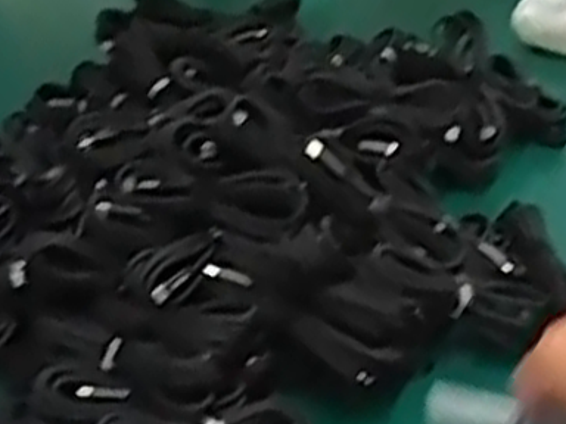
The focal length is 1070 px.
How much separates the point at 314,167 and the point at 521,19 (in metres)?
0.360

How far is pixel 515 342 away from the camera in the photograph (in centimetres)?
59.0

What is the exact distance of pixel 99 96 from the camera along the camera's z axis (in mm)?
739

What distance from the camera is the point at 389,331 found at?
562 millimetres

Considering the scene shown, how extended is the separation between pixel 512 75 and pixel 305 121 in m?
0.206

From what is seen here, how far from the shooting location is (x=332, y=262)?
1.845ft

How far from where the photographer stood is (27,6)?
2752mm

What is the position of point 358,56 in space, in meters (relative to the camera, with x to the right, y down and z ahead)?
(0.061, -0.126, 0.882)

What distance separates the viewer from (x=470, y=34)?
769 mm

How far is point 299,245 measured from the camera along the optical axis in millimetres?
557

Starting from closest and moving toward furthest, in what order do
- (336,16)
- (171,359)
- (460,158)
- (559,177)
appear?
(171,359) → (460,158) → (559,177) → (336,16)

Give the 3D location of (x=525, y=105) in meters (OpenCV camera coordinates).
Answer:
(0.169, -0.074, 0.761)

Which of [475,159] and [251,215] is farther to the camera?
[475,159]

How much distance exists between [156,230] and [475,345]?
191 millimetres

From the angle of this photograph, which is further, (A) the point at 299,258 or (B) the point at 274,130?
(B) the point at 274,130

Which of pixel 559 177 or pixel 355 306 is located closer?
pixel 355 306

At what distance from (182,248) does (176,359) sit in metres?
0.079

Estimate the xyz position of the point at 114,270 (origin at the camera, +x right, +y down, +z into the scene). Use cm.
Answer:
(-9.5, 3.3, 60.0)

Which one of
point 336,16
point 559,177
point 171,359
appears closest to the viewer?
point 171,359

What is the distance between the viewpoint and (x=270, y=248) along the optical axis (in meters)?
0.567

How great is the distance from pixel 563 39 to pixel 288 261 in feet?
1.338

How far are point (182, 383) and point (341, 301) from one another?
93 mm

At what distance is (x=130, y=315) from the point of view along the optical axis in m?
0.571
